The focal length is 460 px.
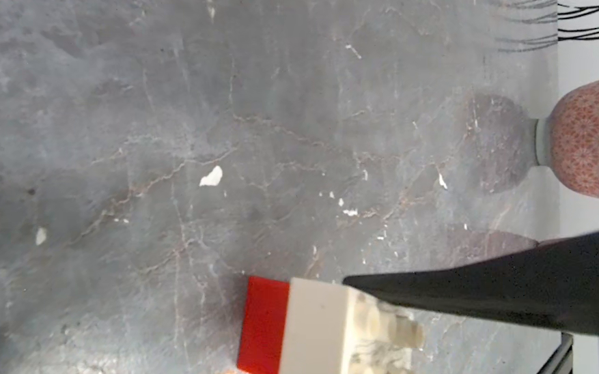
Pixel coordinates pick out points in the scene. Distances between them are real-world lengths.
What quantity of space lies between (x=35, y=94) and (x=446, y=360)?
318 millimetres

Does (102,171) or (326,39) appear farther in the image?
(326,39)

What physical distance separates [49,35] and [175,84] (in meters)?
0.044

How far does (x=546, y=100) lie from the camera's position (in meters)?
0.626

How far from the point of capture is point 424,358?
315 millimetres

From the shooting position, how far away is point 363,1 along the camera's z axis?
0.813 feet

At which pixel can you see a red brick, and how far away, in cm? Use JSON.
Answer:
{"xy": [261, 335], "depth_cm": 16.3}

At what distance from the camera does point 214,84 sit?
0.155 m

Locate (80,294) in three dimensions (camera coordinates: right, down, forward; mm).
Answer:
(-57, 27, 112)

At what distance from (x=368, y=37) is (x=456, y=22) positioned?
14.1 centimetres

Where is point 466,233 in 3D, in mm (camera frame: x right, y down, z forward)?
(113, 31, 382)

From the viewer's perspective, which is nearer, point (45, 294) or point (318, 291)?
point (45, 294)

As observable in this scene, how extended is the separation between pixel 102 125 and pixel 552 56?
66.4 cm

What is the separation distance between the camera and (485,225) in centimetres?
42.3

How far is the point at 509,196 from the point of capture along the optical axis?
0.491 meters

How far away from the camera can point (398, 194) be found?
28.2cm

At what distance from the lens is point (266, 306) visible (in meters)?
0.164

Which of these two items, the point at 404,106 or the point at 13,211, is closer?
the point at 13,211
